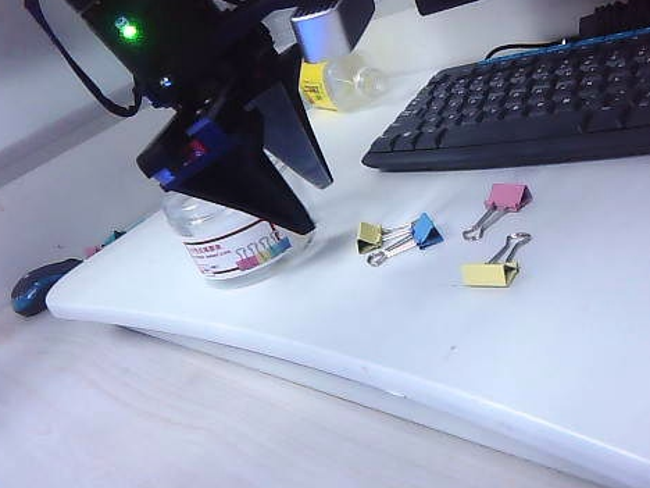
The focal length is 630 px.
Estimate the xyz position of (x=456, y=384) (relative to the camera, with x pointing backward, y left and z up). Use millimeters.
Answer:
(-270, -57, -61)

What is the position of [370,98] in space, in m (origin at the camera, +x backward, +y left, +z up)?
(-0.709, -0.051, 0.162)

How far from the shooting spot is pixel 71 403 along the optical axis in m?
0.533

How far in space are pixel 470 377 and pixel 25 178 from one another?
2.368ft

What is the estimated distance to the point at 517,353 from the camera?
27.0 cm

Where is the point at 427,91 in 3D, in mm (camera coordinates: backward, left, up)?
(-568, -91, 136)

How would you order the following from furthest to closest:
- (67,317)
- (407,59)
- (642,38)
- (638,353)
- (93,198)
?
(93,198)
(407,59)
(67,317)
(642,38)
(638,353)

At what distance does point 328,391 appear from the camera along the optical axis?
14.88 inches

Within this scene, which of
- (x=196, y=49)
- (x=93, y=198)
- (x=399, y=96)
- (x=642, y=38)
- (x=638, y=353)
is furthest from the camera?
(x=93, y=198)

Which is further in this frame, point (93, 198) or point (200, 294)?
point (93, 198)

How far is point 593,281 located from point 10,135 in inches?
30.09

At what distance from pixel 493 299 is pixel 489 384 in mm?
61

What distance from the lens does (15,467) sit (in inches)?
18.93

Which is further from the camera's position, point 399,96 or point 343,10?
point 399,96

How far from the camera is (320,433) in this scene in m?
0.370

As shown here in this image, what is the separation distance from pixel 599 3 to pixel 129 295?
0.488m

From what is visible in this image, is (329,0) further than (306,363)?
No

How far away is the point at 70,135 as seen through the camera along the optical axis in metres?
0.870

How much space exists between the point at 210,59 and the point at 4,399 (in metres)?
0.422

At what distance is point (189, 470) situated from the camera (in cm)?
39.2

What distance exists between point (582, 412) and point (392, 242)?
0.201 meters

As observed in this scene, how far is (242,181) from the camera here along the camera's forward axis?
0.347 m

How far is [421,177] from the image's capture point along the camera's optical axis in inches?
19.10
